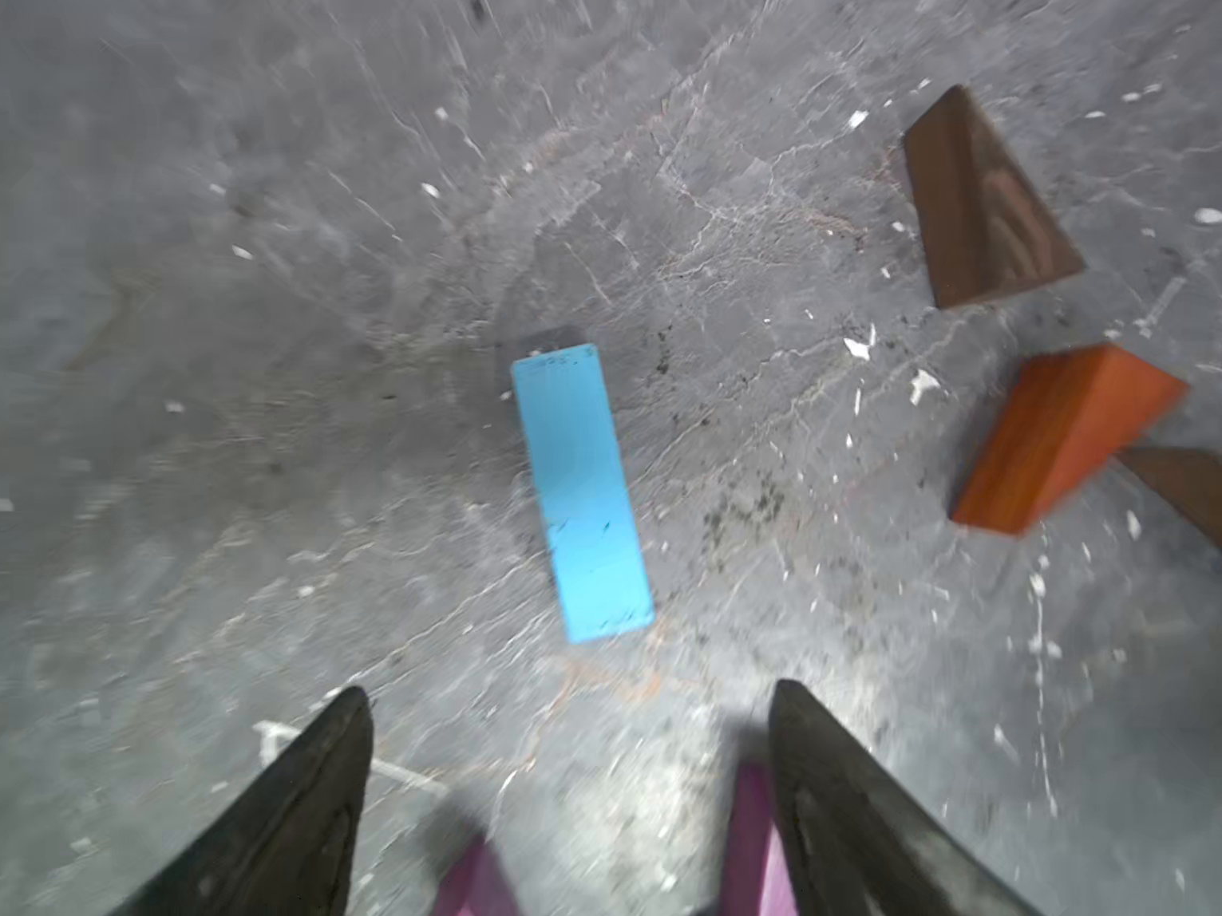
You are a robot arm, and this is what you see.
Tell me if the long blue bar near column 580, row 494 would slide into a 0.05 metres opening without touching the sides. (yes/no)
yes
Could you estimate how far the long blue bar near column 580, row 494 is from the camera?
approx. 17.0 centimetres
